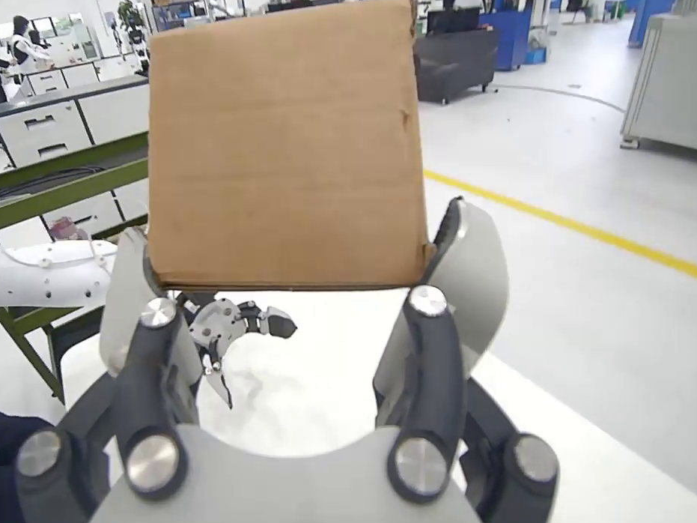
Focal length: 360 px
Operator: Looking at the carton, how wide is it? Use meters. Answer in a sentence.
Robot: The true width of the carton is 0.077 m.
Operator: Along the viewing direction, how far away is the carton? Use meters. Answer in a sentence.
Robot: Seen from the camera, the carton lies at a depth of 0.099 m.
